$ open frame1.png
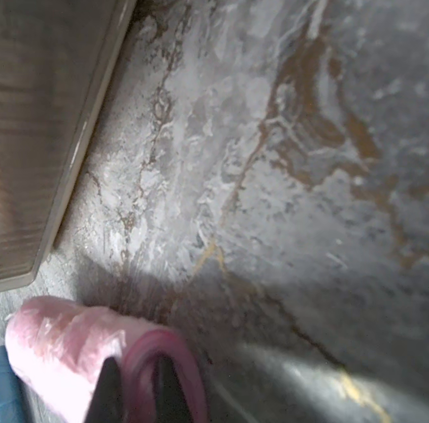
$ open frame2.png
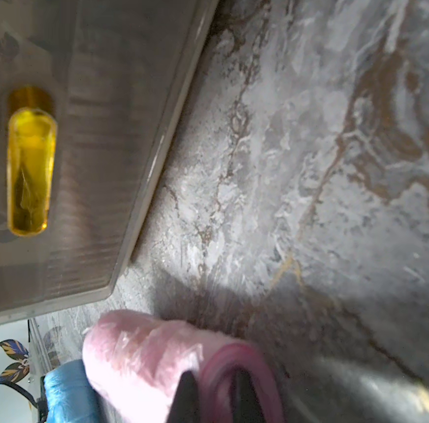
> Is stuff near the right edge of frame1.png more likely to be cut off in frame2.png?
yes
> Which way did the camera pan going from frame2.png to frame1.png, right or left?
right
